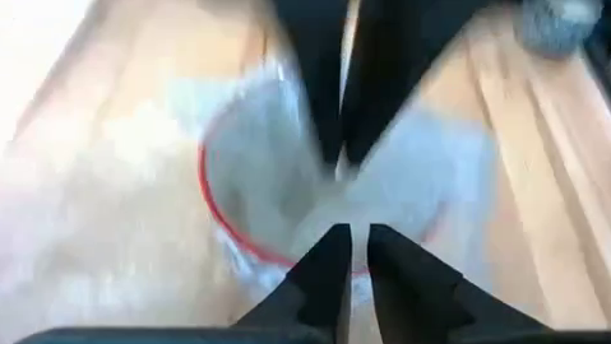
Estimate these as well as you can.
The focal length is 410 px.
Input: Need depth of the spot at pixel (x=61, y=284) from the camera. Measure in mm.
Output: 204 millimeters
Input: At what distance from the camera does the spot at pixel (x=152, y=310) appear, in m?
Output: 0.201 meters
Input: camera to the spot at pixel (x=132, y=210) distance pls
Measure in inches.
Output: 9.0 inches
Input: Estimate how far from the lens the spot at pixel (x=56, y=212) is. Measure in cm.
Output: 22.5 centimeters
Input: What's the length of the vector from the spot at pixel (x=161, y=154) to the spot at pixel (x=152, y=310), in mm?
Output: 92 millimeters
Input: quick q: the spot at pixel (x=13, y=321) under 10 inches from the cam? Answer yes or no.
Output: yes
